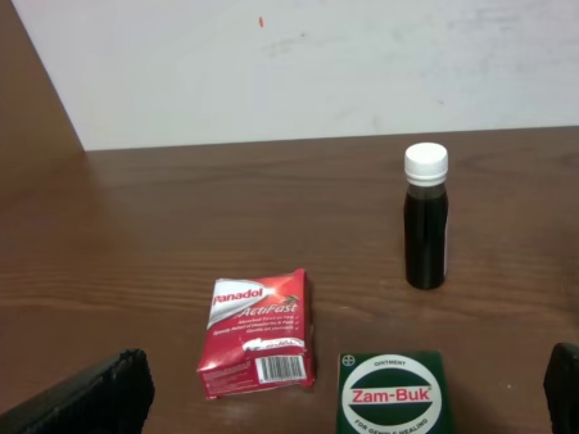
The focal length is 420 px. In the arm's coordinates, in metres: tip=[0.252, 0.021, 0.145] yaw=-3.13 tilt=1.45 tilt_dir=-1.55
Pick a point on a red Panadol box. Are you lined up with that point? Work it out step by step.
Red Panadol box: at (257, 331)
Spot straight below the gripper: below the image
Error right in the image: about -0.065 m
Error up in the image: about 0.127 m
Image right, in the arm's axes = (cos(yaw), sin(yaw)) = (cos(-3.13), sin(-3.13)) = (-1.000, -0.012)
Image up, in the arm's axes = (-sin(yaw), cos(yaw)) = (0.012, -1.000)
Move = error right * image right + error up * image up = -0.065 * (-1.000, -0.012) + 0.127 * (0.012, -1.000) = (0.067, -0.126) m
New position = tip + move = (0.252, 0.021) + (0.067, -0.126) = (0.319, -0.105) m
Length of the move = sqrt(0.067^2 + (-0.126)^2) = 0.143 m
Lined up (within 0.02 m)? 0.143 >= 0.02, so no
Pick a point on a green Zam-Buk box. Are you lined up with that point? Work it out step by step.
Green Zam-Buk box: at (393, 399)
Spot straight below the gripper: below the image
Error right in the image: about 0.019 m
Error up in the image: about 0.079 m
Image right, in the arm's axes = (cos(yaw), sin(yaw)) = (cos(-3.13), sin(-3.13)) = (-1.000, -0.012)
Image up, in the arm's axes = (-sin(yaw), cos(yaw)) = (0.012, -1.000)
Move = error right * image right + error up * image up = 0.019 * (-1.000, -0.012) + 0.079 * (0.012, -1.000) = (-0.018, -0.079) m
New position = tip + move = (0.252, 0.021) + (-0.018, -0.079) = (0.234, -0.058) m
Length of the move = sqrt((-0.018)^2 + (-0.079)^2) = 0.081 m
Lined up (within 0.02 m)? 0.081 >= 0.02, so no
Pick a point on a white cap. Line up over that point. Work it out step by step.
White cap: at (426, 163)
Spot straight below the gripper: below the image
Error right in the image: about 0.056 m
Error up in the image: about 0.198 m
Image right, in the arm's axes = (cos(yaw), sin(yaw)) = (cos(-3.13), sin(-3.13)) = (-1.000, -0.012)
Image up, in the arm's axes = (-sin(yaw), cos(yaw)) = (0.012, -1.000)
Move = error right * image right + error up * image up = 0.056 * (-1.000, -0.012) + 0.198 * (0.012, -1.000) = (-0.054, -0.199) m
New position = tip + move = (0.252, 0.021) + (-0.054, -0.199) = (0.198, -0.178) m
Length of the move = sqrt((-0.054)^2 + (-0.199)^2) = 0.206 m
Lined up before the move (within 0.02 m)? 0.206 >= 0.02, so no
